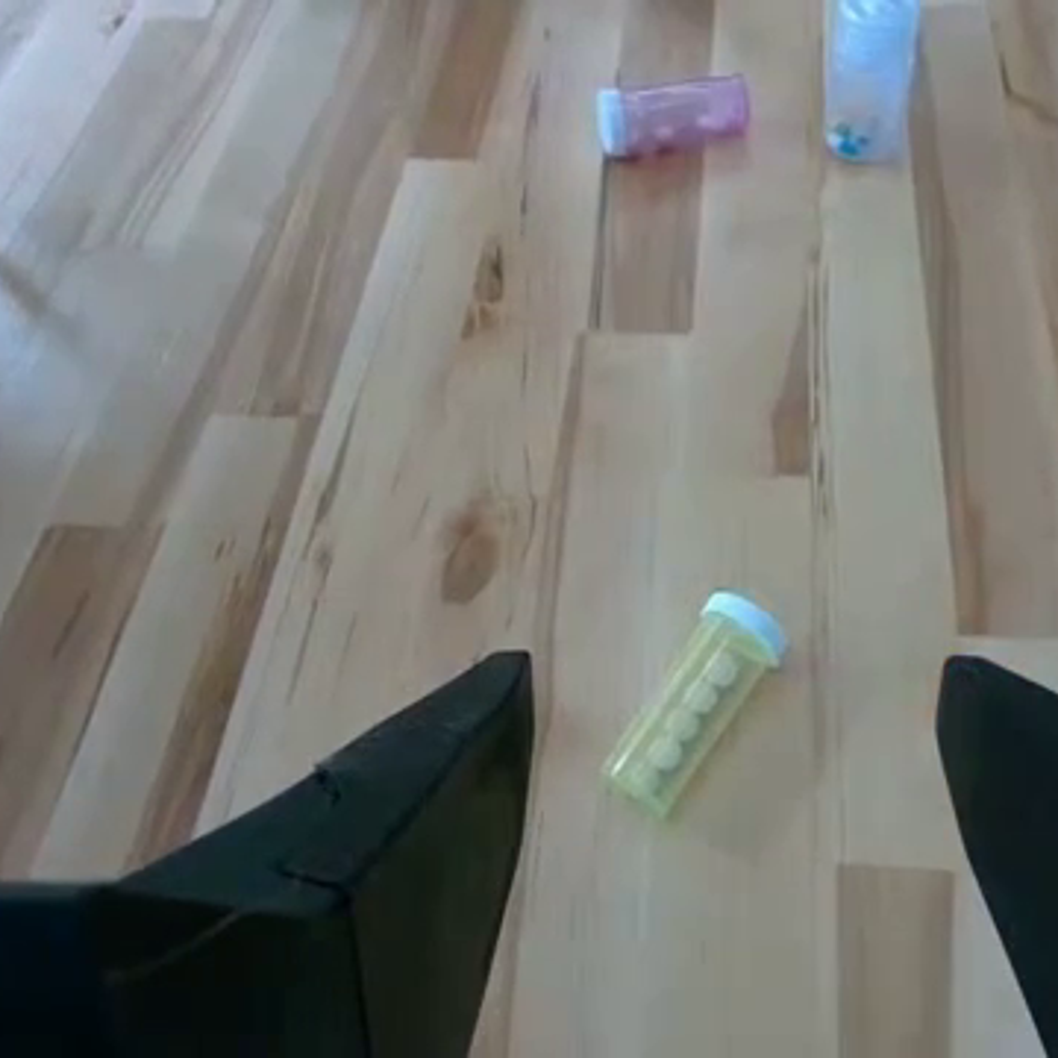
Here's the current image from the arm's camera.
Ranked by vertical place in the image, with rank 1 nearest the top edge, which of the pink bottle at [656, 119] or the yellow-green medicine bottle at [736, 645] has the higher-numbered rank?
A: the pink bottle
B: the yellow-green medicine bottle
B
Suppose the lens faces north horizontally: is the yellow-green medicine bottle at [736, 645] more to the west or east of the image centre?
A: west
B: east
B
